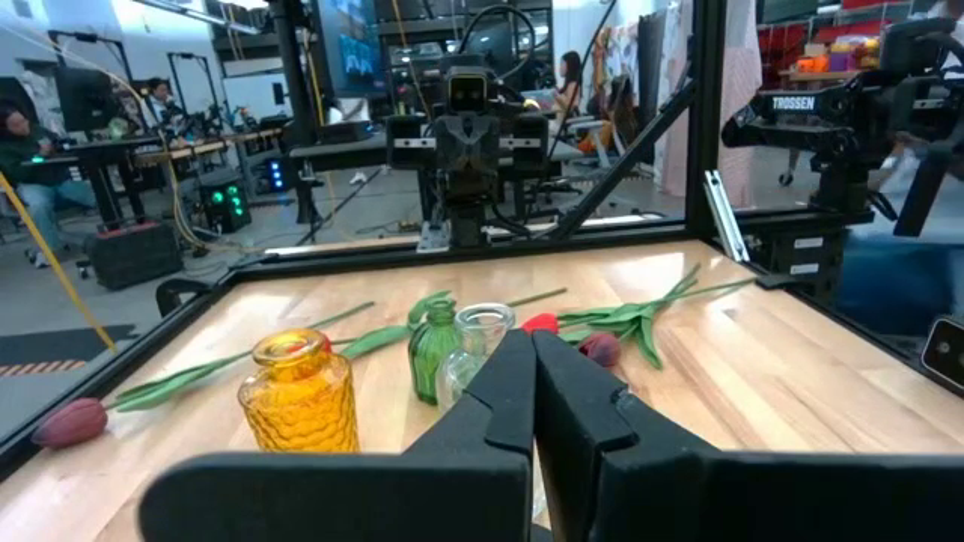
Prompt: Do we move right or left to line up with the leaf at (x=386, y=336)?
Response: Left.

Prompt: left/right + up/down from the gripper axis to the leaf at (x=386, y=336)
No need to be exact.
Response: Left: 12 centimetres, then down: 18 centimetres.

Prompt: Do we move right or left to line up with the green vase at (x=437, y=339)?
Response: Left.

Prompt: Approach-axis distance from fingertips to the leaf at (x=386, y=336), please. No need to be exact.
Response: 37 centimetres.

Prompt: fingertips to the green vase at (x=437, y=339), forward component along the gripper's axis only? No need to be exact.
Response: 27 centimetres.

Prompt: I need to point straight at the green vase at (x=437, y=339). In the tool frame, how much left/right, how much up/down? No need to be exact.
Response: Left: 5 centimetres, then down: 13 centimetres.

